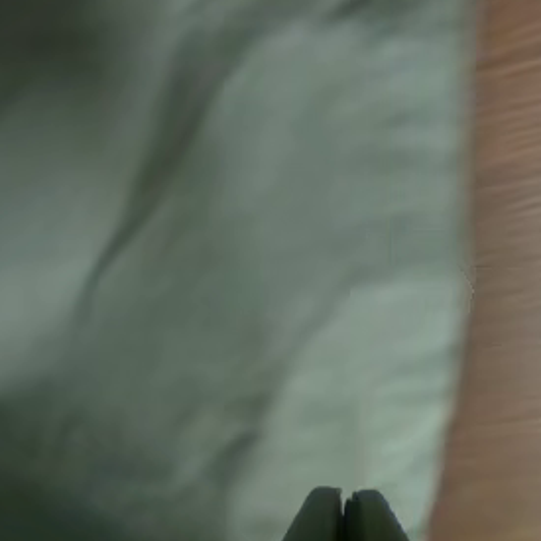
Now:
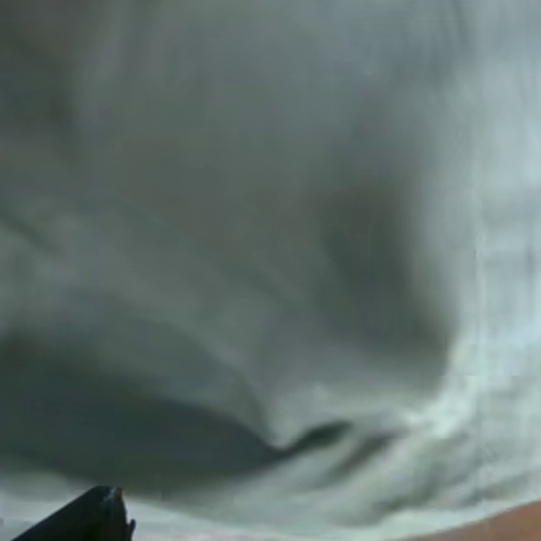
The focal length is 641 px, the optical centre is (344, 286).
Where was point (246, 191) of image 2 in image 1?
[214, 329]
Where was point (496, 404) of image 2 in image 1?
[390, 483]
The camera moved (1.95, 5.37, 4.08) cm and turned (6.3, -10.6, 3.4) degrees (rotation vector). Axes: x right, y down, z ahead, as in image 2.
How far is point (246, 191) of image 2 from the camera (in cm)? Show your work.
Same point in image 1: (214, 329)
Lens distortion: small
Without the rotation = (214, 329) rotated by (-6.3, 10.6, -3.4) degrees = (338, 403)
Shift in y = 403 - 191 = 212 px
Pixels from centre = 403 - 286 = 117 px
Depth = (focal length * move down - pixels from centre * move ahead) / shift = (641 * 5.37 - 117 * 4.08) / 212 = (3442.17 - 477.36) / 212 = 2964.81 / 212 = 14.0 cm
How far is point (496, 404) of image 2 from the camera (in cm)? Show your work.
Same point in image 1: (390, 483)
Lens distortion: small
Without the rotation = (390, 483) rotated by (-6.3, 10.6, -3.4) degrees = (532, 565)
Shift in y = 565 - 404 = 161 px
Pixels from centre = 565 - 286 = 279 px
Depth = (focal length * move down - pixels from centre * move ahead) / shift = (641 * 5.37 - 279 * 4.08) / 161 = (3442.17 - 1138.32) / 161 = 2303.85 / 161 = 14.3 cm
